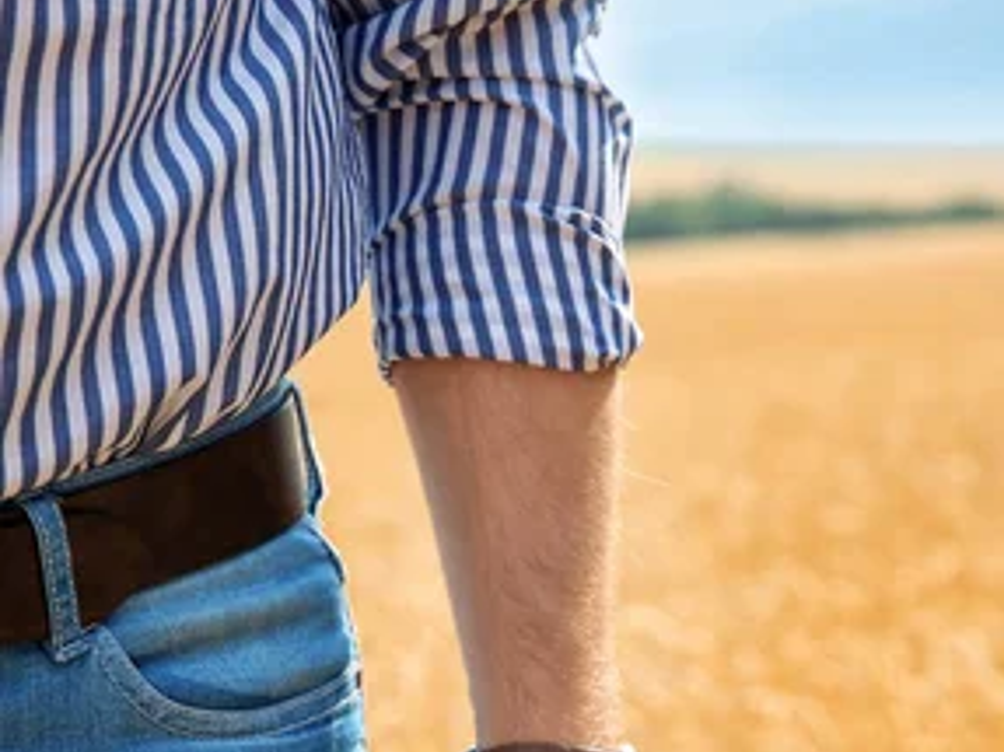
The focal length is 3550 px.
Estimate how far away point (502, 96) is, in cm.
137.6
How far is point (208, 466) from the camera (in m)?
1.304
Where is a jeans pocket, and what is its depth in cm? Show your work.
Position in the image: (239, 641)
Opposite edges: (106, 673), (351, 613)
Size in pixels = sqrt((351 - 106)^2 + (673 - 613)^2) = 252 px
True size ≈ 9.2 cm
Depth = focal length * true size / size in pixels = 3550 * 9.2 / 252 = 129.6 cm
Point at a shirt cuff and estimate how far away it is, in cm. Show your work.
Position in the image: (502, 288)
Opposite edges: (372, 278), (631, 299)
Size in pixels = sqrt((631 - 372)^2 + (299 - 278)^2) = 260 px
True size ≈ 10.0 cm
Depth = focal length * true size / size in pixels = 3550 * 10.0 / 260 = 136.5 cm
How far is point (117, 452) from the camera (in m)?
1.275
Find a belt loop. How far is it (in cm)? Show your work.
Position in the image: (57, 575)
Opposite edges: (40, 494), (71, 659)
Size in pixels = sqrt((71 - 40)^2 + (659 - 494)^2) = 168 px
True size ≈ 5.9 cm
Depth = focal length * true size / size in pixels = 3550 * 5.9 / 168 = 124.7 cm
